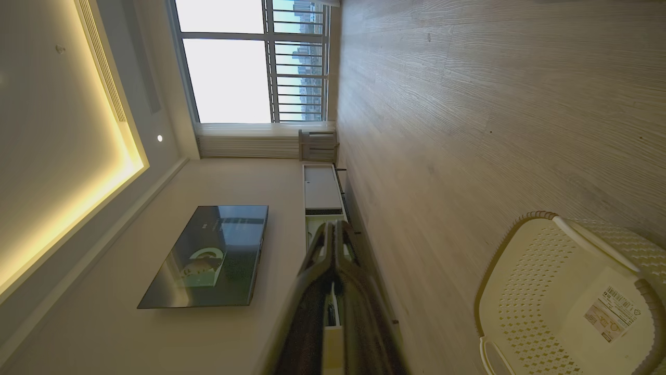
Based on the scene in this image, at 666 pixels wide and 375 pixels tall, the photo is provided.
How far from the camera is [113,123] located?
295.9 cm

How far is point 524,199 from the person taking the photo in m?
0.572

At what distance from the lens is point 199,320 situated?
68.57 inches

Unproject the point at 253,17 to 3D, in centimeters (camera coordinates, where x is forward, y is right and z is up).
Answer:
(371.4, -116.5, 249.4)

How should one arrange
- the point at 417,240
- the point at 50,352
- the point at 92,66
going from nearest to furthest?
the point at 417,240
the point at 50,352
the point at 92,66

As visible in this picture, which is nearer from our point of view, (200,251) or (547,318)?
(547,318)

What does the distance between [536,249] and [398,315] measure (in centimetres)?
122.1

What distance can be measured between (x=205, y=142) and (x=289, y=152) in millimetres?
1374

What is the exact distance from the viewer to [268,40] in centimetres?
380.5

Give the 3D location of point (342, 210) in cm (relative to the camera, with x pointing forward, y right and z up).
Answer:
(216.9, 8.5, -19.2)

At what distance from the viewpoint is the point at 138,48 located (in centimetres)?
341.2

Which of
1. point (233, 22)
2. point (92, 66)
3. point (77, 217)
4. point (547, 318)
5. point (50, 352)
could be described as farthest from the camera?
point (233, 22)

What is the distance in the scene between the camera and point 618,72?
1.230ft

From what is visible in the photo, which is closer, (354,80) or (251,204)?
(354,80)

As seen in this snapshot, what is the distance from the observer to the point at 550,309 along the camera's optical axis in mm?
454

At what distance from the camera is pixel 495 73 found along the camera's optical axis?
646mm

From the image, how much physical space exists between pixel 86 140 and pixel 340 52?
3035 millimetres

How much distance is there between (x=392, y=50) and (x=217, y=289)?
1932 millimetres

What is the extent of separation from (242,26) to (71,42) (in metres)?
2.072

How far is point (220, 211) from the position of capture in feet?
8.754

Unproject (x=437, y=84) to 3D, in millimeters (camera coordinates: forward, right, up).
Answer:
(935, 385, 378)

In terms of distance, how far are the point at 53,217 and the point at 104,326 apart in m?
1.236

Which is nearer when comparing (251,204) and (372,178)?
(372,178)
